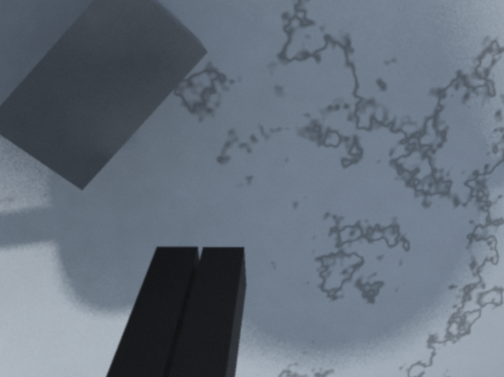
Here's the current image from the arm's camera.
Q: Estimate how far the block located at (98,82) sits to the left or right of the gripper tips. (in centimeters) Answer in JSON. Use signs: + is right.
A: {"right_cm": -2}
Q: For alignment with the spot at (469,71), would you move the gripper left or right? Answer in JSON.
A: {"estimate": "right"}
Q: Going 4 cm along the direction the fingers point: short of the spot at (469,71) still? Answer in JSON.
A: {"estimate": true}
